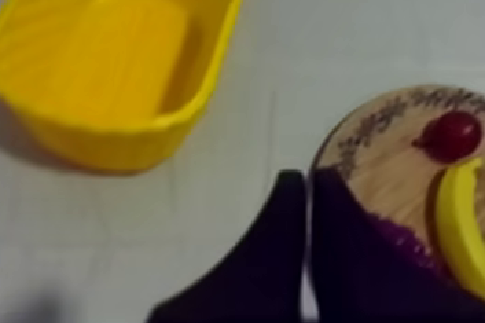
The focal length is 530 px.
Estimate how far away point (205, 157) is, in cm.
48.1
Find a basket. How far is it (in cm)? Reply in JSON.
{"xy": [103, 50], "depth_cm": 50.4}
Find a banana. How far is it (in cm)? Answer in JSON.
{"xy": [469, 260], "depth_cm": 44.7}
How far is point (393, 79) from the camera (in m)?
0.58
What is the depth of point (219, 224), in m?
0.45
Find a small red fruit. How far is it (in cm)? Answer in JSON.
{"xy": [452, 132], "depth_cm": 51.6}
